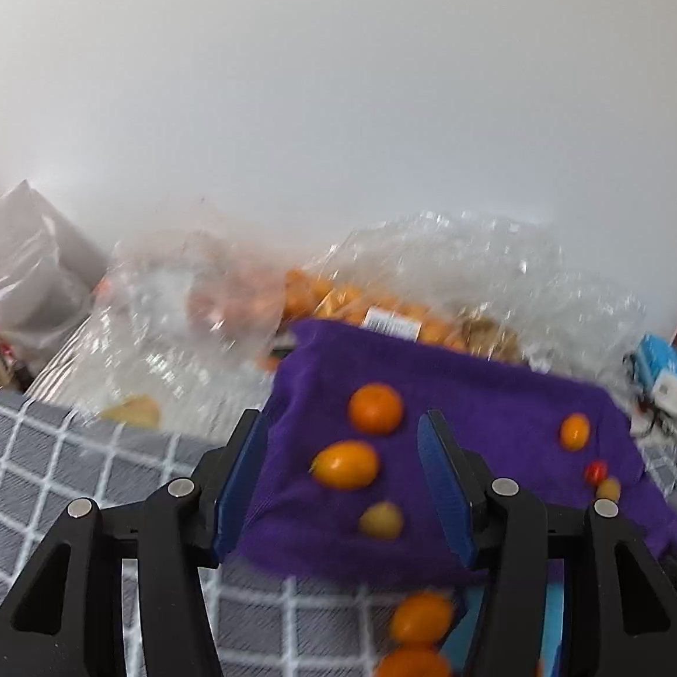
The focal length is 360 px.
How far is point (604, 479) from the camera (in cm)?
23.6
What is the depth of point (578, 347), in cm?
40.7
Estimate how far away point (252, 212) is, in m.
0.412
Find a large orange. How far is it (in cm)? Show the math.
Location: (376, 407)
Edge pixels: (348, 409), (403, 409)
Size in the image = 403 - 348 = 55 px
True size ≈ 4.2 cm
Distance from the camera = focal length * true size / size in the image = 360 * 4.2 / 55 = 27.5 cm
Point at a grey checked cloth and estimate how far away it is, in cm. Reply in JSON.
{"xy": [116, 465], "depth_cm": 19.2}
